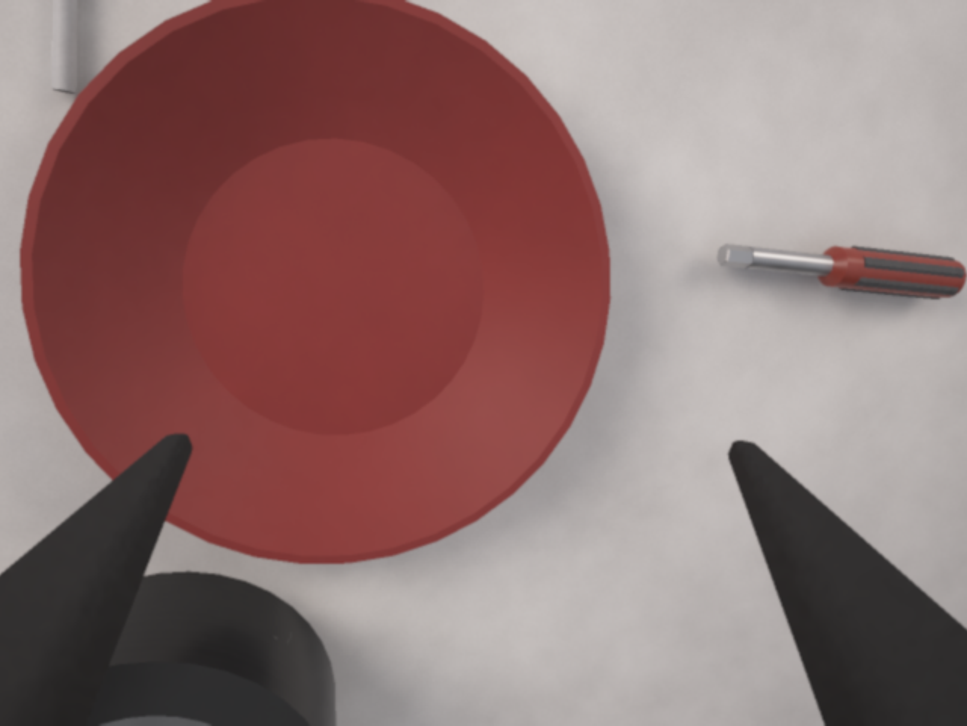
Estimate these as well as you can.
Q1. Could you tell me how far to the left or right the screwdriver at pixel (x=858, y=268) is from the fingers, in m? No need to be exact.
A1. Probably 0.14 m right.

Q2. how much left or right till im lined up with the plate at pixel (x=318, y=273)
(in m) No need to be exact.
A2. Estimate: 0.05 m left.

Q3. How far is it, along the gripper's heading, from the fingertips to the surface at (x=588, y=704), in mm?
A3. 46 mm in the pointing direction.

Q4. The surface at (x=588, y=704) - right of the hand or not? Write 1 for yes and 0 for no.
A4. 1

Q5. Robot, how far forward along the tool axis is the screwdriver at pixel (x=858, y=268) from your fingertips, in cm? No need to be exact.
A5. About 13 cm along the axis.

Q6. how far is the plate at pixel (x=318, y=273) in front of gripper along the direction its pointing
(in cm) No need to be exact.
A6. Around 11 cm forward.

